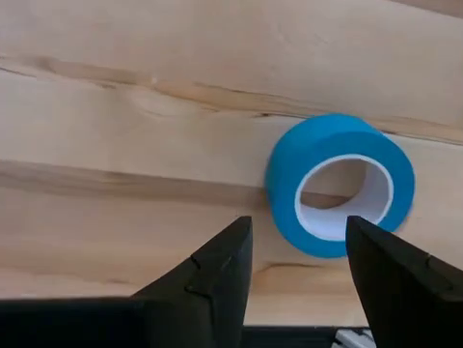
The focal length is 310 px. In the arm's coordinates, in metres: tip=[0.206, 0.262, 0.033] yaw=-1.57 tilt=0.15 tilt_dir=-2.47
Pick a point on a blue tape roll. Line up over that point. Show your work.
Blue tape roll: pixel (340, 184)
Going straight down, the gripper lands at: (295, 196)
Gap right in the image ≈ 0.027 m
Gap up in the image ≈ -0.010 m, after correcting for the viewing angle (in raw pixels, the point is above the landing spot)
Image right, in the arm's axes = (cos(yaw), sin(yaw)) = (cos(-1.57), sin(-1.57)) = (0.001, -1.000)
Image up, in the arm's axes = (-sin(yaw), cos(yaw)) = (1.000, 0.001)
Move = gap right * image right + gap up * image up = 0.027 * (0.001, -1.000) + (-0.010) * (1.000, 0.001) = (-0.010, -0.027) m
New position = tip + move = (0.206, 0.262) + (-0.010, -0.027) = (0.196, 0.235) m
Length of the move = sqrt((-0.010)^2 + (-0.027)^2) = 0.029 m
Lined up before moving (within 0.02 m)? 0.029 >= 0.02, so no
